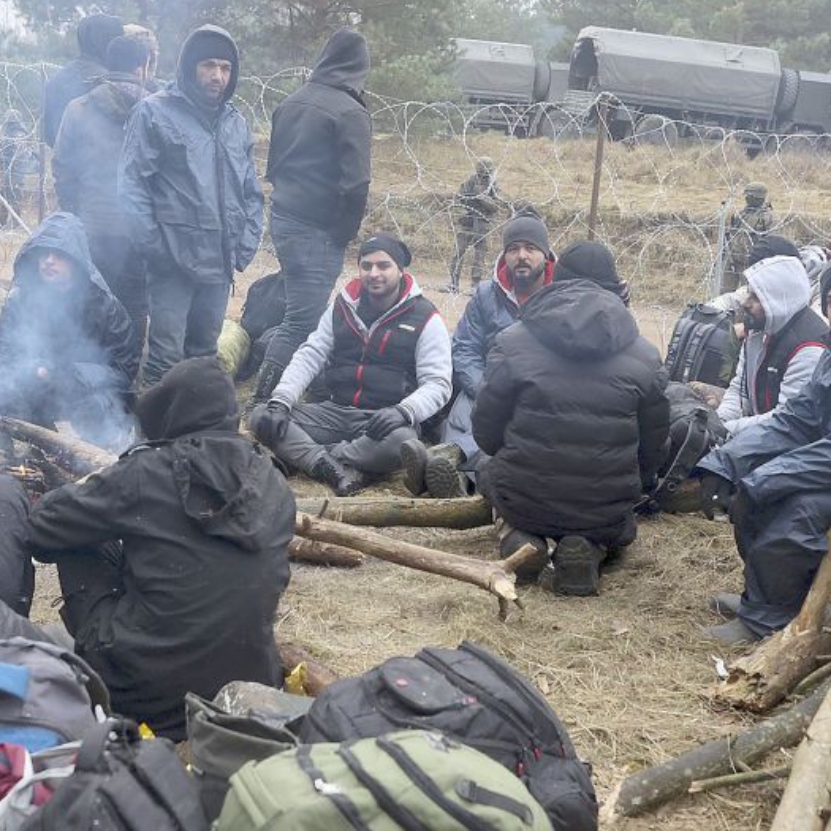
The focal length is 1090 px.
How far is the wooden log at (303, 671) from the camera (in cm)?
408.6
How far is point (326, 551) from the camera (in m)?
5.410
